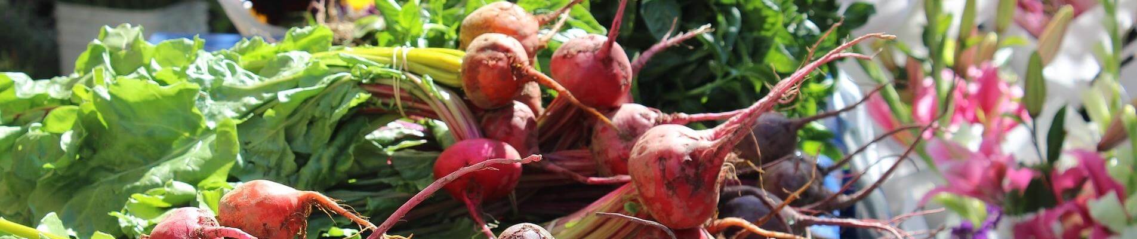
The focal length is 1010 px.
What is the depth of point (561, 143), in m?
0.859
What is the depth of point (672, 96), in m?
1.032
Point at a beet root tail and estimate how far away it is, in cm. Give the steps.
Position in the image: (336, 208)
Edge pixels: (302, 191), (374, 227)
Span in pixels = sqrt((374 - 302)**2 + (227 - 191)**2) = 80 px
Actual span ~ 5.5 cm
Distance from the camera = focal length * actual span / span in pixels = 1010 * 5.5 / 80 = 69.4 cm
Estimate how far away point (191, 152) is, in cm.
77.9
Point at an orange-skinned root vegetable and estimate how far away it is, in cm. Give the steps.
Position in the image: (703, 154)
Edge pixels: (644, 202), (878, 33)
Span in pixels = sqrt((878 - 644)**2 + (202 - 33)**2) = 289 px
Actual span ~ 20.0 cm
Distance from the camera = focal length * actual span / span in pixels = 1010 * 20.0 / 289 = 69.9 cm
